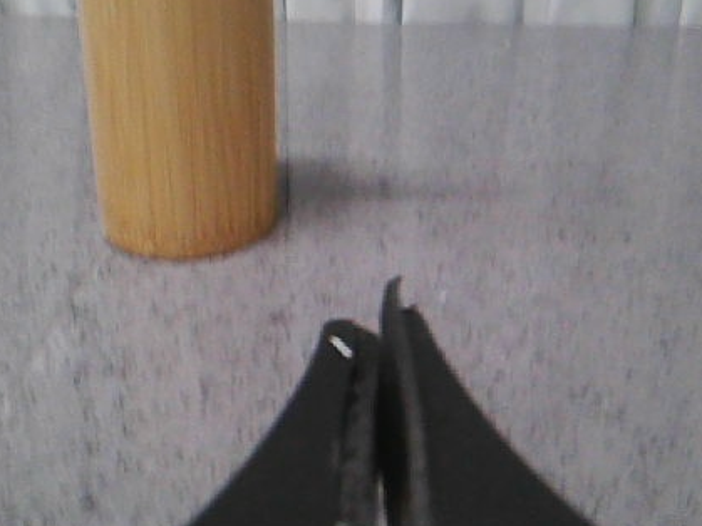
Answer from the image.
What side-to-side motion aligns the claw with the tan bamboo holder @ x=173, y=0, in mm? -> Left by 76 mm.
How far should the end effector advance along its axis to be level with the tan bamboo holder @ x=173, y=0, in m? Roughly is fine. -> 0.22 m.
